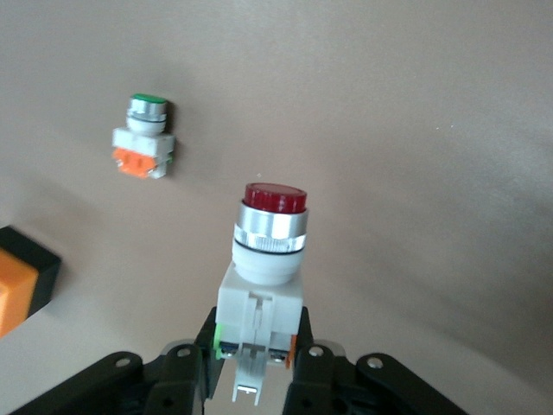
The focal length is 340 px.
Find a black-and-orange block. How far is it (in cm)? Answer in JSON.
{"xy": [29, 268], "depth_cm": 33.1}
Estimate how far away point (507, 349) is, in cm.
29.0
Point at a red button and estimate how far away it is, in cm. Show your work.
Pixel: (273, 198)
Endpoints: (244, 195), (305, 201)
Apparent size = √((305 - 244)² + (201 - 195)²) = 61 px
Physical size ≈ 2.2 cm
Distance = focal length · physical size / apparent size = 340 · 2.2 / 61 = 12.3 cm
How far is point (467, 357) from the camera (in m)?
0.301
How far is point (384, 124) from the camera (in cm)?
24.8
